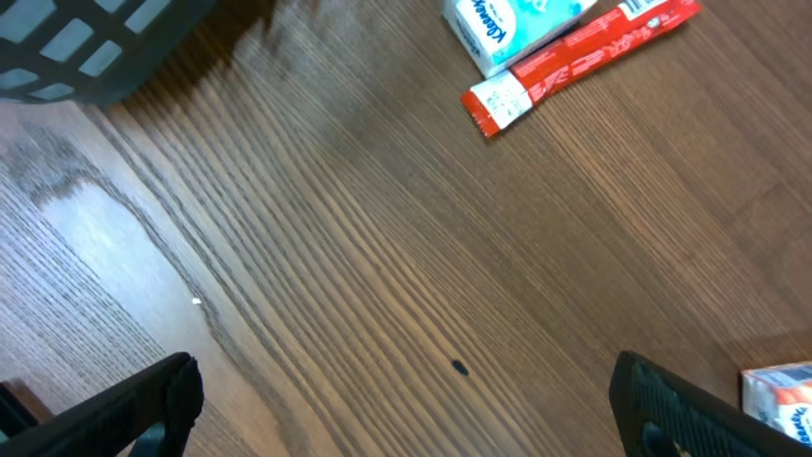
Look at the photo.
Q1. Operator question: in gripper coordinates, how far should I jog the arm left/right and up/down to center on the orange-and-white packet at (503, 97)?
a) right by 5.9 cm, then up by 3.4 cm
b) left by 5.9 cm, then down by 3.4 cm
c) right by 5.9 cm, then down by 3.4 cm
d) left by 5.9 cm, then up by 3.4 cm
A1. a

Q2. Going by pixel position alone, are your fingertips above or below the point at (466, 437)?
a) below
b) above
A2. b

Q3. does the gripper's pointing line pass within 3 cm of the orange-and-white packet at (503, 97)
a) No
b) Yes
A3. a

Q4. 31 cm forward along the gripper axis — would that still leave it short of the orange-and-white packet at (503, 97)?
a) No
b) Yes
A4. a

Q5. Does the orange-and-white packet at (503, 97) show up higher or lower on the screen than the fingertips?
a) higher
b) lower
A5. a

